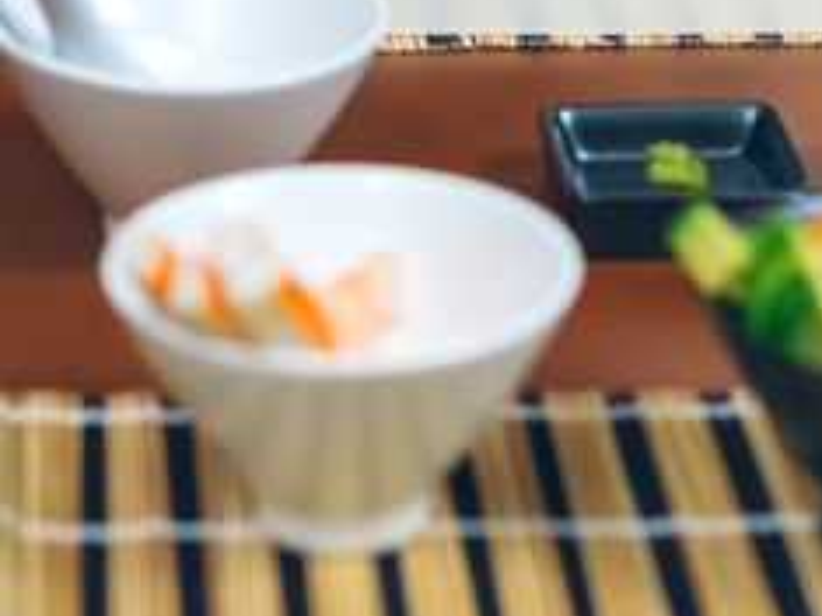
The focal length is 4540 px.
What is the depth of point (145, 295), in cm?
121.2
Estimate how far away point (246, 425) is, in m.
1.194
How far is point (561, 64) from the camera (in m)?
1.521
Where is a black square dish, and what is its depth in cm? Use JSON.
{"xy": [620, 166], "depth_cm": 141.7}
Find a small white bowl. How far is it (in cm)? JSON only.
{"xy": [372, 397], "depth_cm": 117.8}
